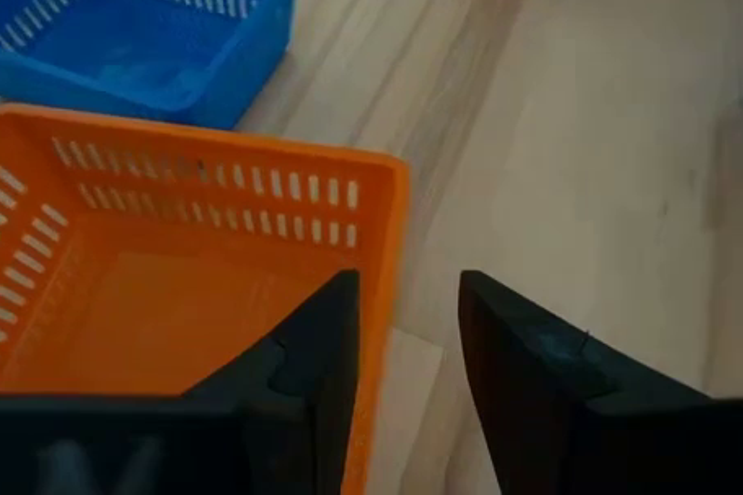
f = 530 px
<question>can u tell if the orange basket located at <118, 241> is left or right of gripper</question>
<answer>left</answer>
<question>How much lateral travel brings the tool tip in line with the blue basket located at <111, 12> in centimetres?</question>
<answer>15.6 left</answer>
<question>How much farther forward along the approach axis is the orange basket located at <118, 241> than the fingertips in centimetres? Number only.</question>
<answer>10.6</answer>
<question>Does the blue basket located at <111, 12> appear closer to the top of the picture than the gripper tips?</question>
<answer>yes</answer>
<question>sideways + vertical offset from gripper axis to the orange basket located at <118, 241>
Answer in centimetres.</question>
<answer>11.7 left and 3.4 down</answer>
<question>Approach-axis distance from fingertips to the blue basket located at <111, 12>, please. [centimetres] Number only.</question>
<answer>21.6</answer>
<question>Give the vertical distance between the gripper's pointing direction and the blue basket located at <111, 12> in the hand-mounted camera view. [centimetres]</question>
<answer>5.8 up</answer>
